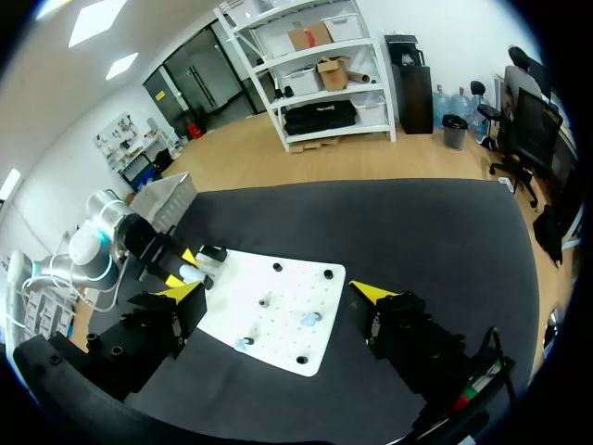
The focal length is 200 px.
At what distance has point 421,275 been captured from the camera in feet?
0.68

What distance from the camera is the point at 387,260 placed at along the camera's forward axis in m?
0.24

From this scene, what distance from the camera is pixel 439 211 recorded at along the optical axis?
0.823ft

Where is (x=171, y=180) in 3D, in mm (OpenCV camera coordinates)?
(-390, -126, 596)

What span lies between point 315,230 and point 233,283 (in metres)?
0.17

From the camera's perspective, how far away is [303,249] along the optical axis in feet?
1.02

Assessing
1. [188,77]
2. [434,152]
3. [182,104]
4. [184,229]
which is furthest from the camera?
[182,104]

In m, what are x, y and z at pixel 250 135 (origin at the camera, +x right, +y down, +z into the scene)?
(-0.506, -1.222, 2.777)

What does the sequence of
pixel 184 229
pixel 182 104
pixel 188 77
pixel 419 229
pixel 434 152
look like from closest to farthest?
pixel 419 229 → pixel 184 229 → pixel 434 152 → pixel 188 77 → pixel 182 104

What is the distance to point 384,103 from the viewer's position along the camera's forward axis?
4.498 feet

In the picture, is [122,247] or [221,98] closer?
[122,247]

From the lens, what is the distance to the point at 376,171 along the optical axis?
4.569 ft

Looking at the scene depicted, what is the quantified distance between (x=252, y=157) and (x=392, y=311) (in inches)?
93.03

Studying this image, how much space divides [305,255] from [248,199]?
0.713 ft

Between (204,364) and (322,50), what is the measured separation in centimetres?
184.4

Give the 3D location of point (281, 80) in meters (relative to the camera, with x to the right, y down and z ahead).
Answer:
(-0.030, -1.454, 1.731)

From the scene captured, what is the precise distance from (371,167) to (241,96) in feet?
9.92

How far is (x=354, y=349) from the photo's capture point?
186 mm

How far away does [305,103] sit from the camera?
1871mm

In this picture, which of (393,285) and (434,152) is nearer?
(393,285)

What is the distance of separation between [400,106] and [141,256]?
2.20 meters

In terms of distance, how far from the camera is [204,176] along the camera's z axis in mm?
2454

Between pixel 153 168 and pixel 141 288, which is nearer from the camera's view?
pixel 141 288
